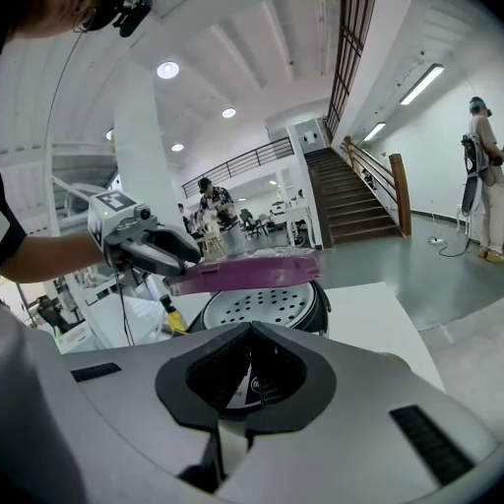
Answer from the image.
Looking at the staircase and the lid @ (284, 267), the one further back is the staircase.
